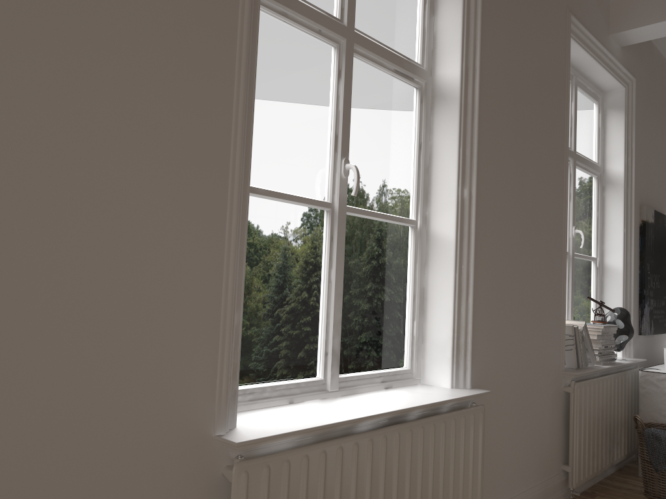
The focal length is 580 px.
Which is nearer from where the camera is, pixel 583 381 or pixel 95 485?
pixel 95 485

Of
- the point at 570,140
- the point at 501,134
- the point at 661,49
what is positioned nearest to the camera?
the point at 501,134

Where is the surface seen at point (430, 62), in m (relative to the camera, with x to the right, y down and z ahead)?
(0.42, -0.79, 2.45)

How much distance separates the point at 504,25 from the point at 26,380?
236 cm

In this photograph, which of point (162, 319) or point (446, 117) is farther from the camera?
point (446, 117)

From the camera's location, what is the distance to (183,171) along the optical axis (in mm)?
1353

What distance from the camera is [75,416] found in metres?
1.16

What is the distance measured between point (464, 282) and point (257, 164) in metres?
1.01

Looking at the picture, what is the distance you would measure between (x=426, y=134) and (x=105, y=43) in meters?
1.49

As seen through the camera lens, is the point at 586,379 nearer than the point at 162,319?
No

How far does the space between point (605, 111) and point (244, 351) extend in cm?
343

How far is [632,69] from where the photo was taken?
399 centimetres

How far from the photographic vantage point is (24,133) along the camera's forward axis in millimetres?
1099

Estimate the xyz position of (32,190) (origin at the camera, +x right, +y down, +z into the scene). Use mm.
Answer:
(-578, -113, 1107)

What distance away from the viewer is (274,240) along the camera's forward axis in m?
1.84

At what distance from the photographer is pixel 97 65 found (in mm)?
1205

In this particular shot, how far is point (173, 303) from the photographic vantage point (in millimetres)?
1331

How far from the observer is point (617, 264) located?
392 cm

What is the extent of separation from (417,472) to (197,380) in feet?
2.98

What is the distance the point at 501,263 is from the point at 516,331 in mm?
339

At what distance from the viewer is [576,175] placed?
12.3ft

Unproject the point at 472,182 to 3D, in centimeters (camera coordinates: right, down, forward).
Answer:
(57, -27, 235)

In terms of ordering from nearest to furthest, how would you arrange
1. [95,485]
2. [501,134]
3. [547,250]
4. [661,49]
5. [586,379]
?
[95,485], [501,134], [547,250], [586,379], [661,49]
